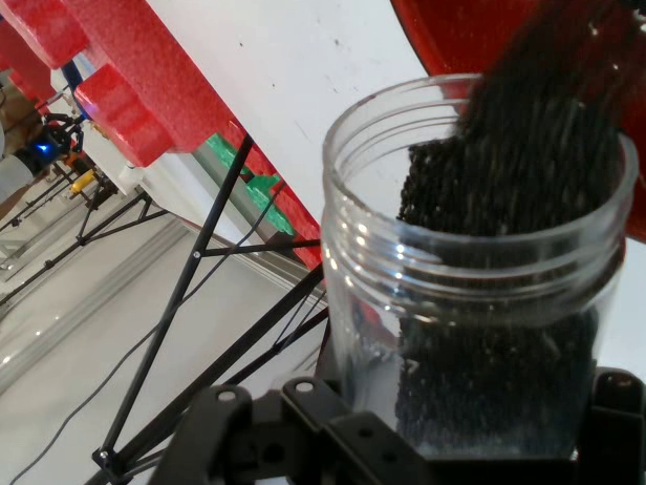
Q1. What is the depth value of the red bowl @ 455,24 (m)?
A1. roughly 0.2 metres

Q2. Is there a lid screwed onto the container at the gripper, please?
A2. No, its top is open.

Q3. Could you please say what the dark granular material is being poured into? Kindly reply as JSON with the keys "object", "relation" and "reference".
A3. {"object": "dark granular material", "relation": "in", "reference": "clear jar"}

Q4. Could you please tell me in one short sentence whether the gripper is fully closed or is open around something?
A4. The gripper is open around a clear container, with its jaws on either side.

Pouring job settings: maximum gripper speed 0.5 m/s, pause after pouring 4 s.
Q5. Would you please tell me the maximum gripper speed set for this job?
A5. 0.5 m/s

